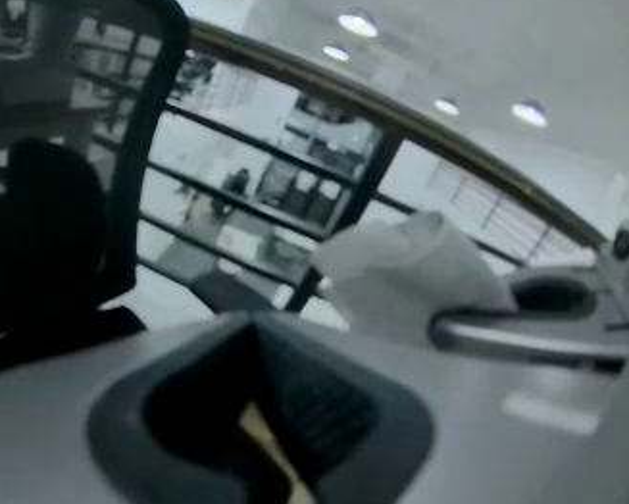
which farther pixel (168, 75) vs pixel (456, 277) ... pixel (168, 75)
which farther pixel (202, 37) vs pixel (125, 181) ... pixel (202, 37)
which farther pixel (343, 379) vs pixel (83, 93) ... pixel (83, 93)
